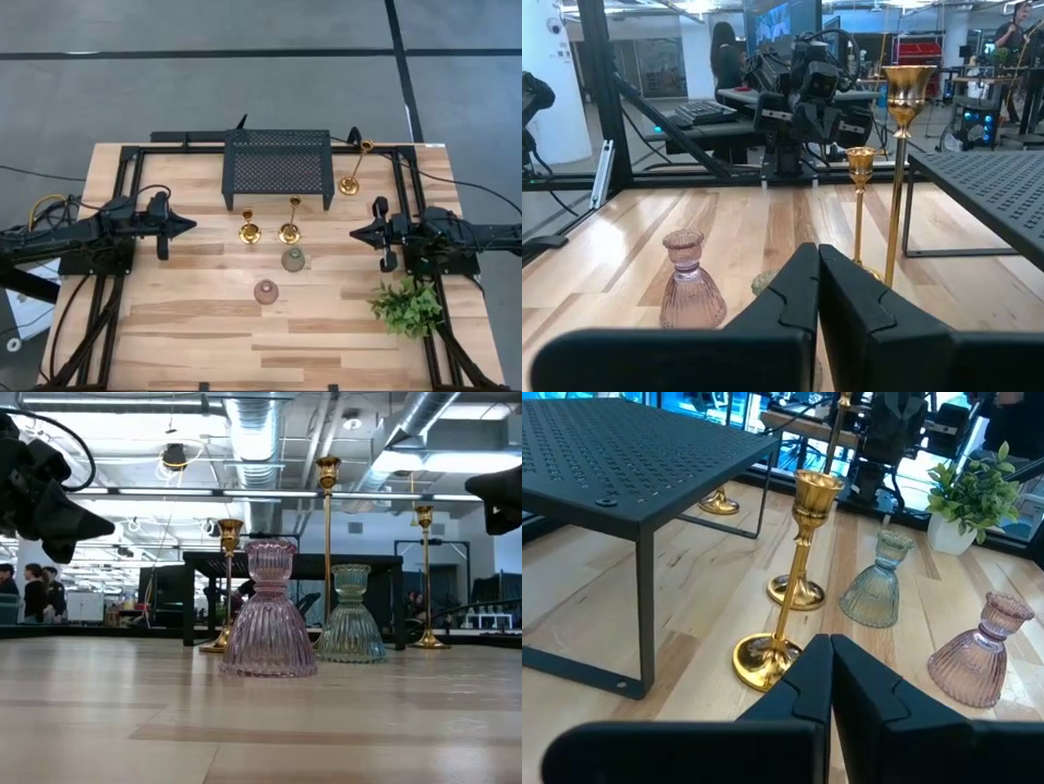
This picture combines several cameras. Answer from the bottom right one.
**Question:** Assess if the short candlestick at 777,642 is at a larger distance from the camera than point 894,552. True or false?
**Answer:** False.

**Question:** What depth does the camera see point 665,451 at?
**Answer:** Around 299 millimeters.

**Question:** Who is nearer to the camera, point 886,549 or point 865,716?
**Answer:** Point 865,716.

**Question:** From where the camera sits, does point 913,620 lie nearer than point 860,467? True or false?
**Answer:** True.

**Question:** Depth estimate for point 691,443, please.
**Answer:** Around 341 millimeters.

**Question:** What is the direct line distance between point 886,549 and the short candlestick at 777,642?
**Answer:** Around 158 millimeters.

